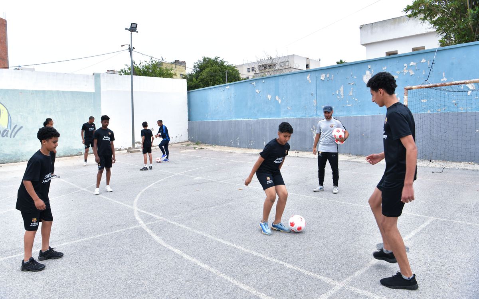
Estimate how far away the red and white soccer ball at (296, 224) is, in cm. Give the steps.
Edges: (296, 214), (296, 232)
Real size ≈ 27.4 cm
Size in pixels = 232 - 214 = 18 px
Focal length ≈ 330 px
Distance = focal length * real size / size in pixels = 330 * 27.4 / 18 = 502.3 cm
